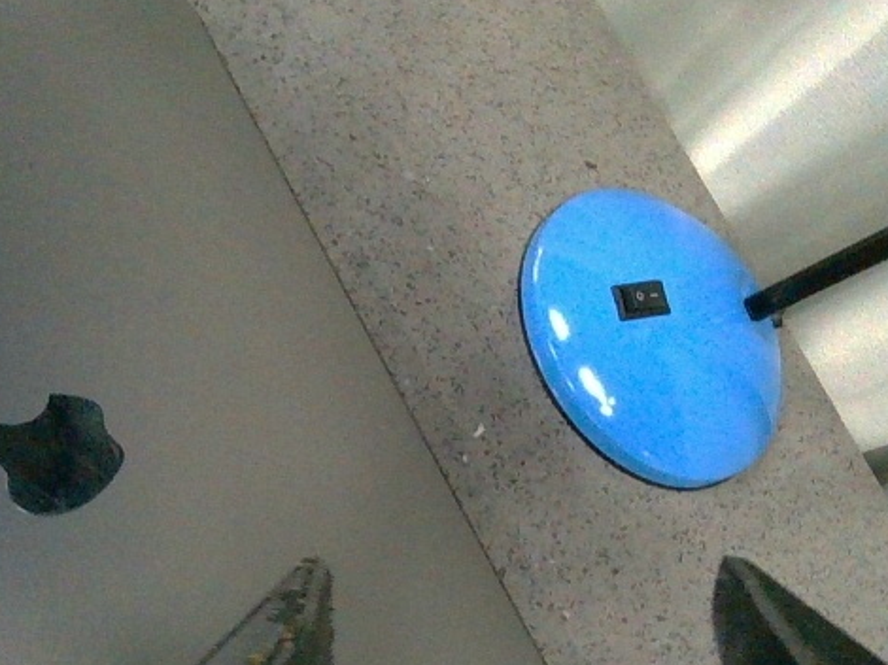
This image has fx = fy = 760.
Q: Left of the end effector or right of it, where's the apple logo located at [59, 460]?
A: To reach the apple logo located at [59, 460], the hand has to go left.
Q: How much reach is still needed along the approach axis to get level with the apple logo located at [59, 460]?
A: Along the tool axis, the apple logo located at [59, 460] sits beyond the tool tip by 8.7 centimeters.
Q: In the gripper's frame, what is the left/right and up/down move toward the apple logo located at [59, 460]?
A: To line the gripper up with the apple logo located at [59, 460] in its own frame, it should move 11.0 centimeters to the left and 3.9 centimeters down.
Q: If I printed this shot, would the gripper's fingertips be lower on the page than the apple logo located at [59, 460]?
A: Yes.
